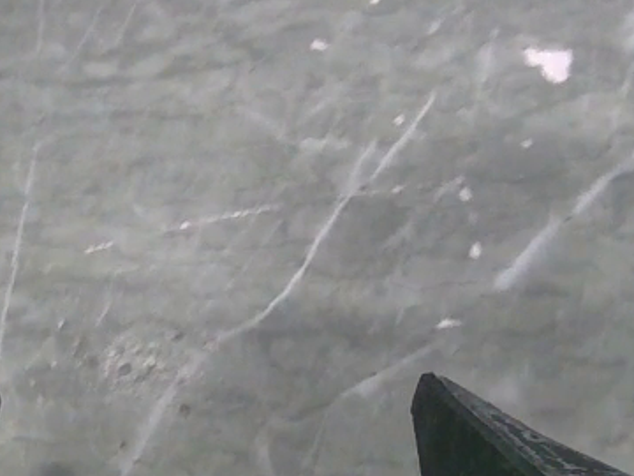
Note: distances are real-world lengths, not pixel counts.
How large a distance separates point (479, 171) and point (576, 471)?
116 millimetres

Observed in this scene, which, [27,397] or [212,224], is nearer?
[27,397]

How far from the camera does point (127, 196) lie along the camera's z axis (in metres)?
0.20

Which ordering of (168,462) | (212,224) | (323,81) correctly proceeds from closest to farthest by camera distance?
1. (168,462)
2. (212,224)
3. (323,81)

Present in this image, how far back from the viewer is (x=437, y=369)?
180 mm

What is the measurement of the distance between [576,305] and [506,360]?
0.074 feet

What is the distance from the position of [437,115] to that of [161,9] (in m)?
0.09

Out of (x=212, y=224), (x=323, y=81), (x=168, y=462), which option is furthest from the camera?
(x=323, y=81)

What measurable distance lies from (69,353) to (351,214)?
3.10 inches

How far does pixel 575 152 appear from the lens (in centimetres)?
20.7

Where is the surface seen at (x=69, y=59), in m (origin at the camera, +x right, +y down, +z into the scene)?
(-0.072, -0.052, 0.219)

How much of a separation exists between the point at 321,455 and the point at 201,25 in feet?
0.42

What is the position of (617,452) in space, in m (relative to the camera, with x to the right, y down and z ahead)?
(0.066, 0.048, 0.172)

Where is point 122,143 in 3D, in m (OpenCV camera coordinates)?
(-0.053, -0.026, 0.206)

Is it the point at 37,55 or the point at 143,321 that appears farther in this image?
the point at 37,55

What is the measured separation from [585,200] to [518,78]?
4.0 centimetres

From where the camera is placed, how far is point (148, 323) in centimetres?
18.3

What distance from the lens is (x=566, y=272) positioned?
0.628 ft

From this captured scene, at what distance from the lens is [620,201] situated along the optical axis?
20.1 centimetres

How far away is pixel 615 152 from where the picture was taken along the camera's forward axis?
0.681 feet

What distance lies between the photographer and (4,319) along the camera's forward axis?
18.2cm

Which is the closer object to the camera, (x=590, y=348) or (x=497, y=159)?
(x=590, y=348)

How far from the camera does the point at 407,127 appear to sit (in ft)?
0.69
